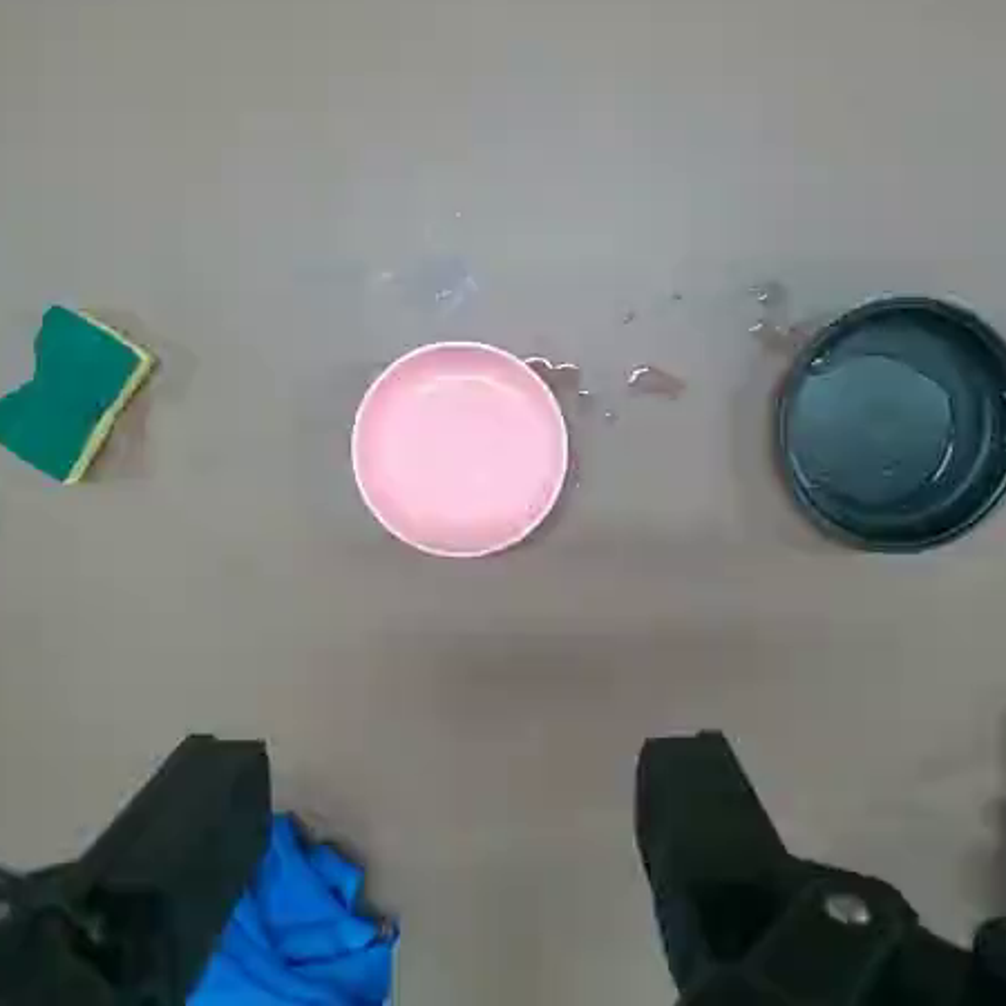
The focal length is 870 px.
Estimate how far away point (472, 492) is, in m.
0.58
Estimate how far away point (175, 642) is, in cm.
61.6
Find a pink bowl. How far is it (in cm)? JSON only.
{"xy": [459, 430], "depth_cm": 58.1}
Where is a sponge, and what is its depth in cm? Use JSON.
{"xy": [52, 423], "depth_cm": 57.7}
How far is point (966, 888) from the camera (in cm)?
61.5
